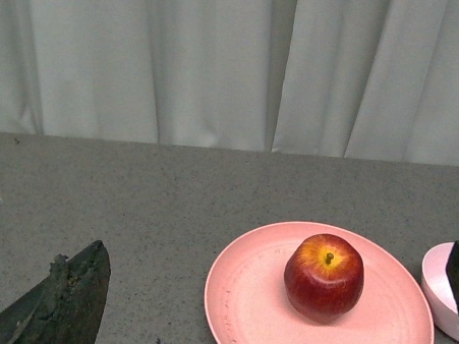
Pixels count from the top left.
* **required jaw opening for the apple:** 83 millimetres.
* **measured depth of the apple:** 385 millimetres.
